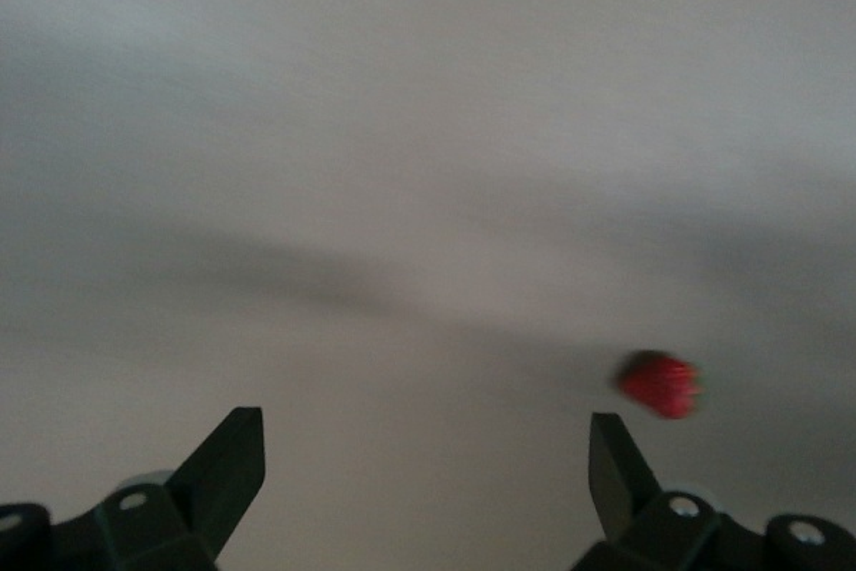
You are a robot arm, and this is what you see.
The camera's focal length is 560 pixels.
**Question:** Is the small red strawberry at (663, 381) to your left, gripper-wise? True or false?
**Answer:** false

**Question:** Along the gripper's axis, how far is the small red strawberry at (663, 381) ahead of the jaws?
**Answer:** 12.1 centimetres or so.

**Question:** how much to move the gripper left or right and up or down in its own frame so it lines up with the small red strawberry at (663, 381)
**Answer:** Move 11.4 centimetres to the right and 2.5 centimetres down.

